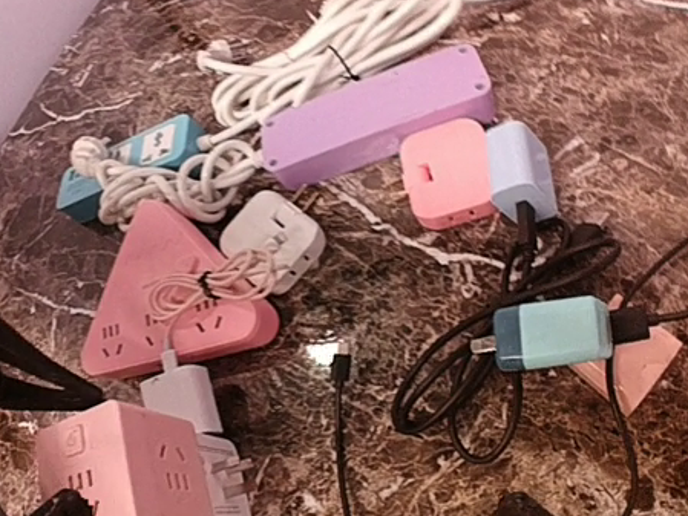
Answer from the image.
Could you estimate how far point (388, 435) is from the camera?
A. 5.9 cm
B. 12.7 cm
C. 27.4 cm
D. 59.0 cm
C. 27.4 cm

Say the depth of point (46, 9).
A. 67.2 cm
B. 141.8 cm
A. 67.2 cm

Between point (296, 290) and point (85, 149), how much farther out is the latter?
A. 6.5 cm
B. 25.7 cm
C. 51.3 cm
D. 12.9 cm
A. 6.5 cm

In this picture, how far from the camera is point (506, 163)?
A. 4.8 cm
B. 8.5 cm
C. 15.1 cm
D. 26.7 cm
D. 26.7 cm

